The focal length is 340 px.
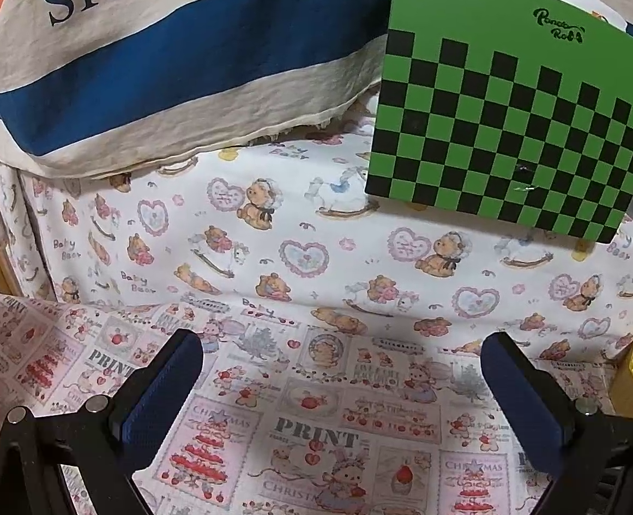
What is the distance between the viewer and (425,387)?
0.235 meters

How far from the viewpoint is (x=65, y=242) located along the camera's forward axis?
1.038 ft

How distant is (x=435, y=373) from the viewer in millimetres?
246

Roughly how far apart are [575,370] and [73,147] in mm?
478

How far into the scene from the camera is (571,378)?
22.8cm

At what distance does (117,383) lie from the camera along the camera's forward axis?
216 millimetres

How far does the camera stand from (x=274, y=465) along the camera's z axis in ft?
0.581

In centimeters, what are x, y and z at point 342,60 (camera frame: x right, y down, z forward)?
(1.7, -13.6, 20.3)

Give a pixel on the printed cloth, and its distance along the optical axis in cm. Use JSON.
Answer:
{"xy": [341, 423], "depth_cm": 20.7}

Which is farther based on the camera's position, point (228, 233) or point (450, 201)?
point (228, 233)

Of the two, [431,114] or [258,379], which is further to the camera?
[258,379]

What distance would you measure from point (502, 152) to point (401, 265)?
10.5cm

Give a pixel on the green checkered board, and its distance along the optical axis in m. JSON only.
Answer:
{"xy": [510, 134], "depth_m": 0.142}

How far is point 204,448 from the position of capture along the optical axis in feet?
0.597

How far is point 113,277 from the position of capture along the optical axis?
12.17 inches

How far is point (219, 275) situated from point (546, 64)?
0.274 meters

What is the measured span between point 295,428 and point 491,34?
9.96 inches

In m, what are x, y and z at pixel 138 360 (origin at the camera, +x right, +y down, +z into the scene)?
(-0.146, 0.086, 0.237)

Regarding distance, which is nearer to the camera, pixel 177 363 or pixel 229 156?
pixel 177 363
